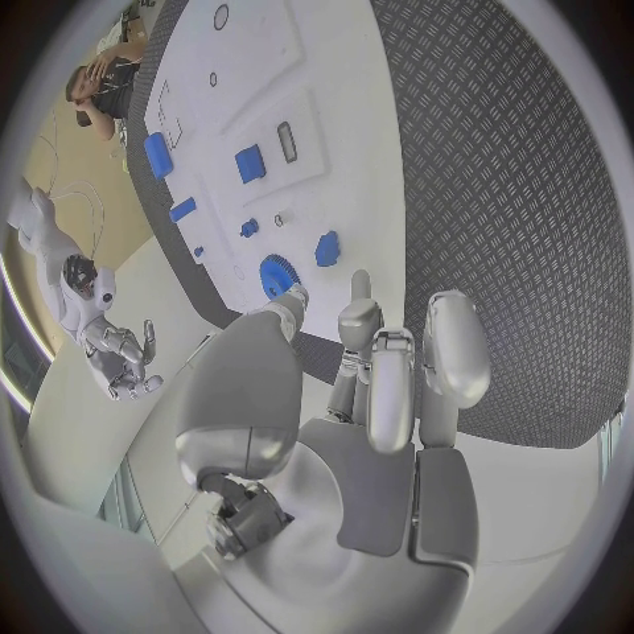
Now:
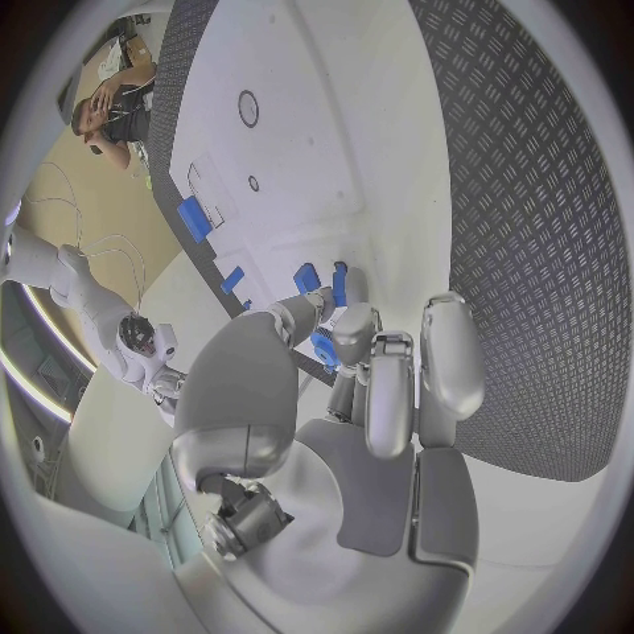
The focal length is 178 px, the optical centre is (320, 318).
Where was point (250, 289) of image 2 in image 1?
[201, 228]
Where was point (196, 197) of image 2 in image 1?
[161, 131]
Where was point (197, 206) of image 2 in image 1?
[161, 141]
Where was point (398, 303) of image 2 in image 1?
[351, 165]
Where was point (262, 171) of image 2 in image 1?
[223, 64]
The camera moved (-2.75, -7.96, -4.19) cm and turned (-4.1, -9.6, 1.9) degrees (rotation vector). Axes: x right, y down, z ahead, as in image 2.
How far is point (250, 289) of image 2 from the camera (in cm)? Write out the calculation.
Same point in image 1: (201, 228)
Lens distortion: too large to triangulate
Depth ≈ 28.1 cm
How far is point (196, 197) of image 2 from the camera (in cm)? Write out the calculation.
Same point in image 1: (161, 131)
Lens distortion: too large to triangulate
Depth ≈ 21.9 cm
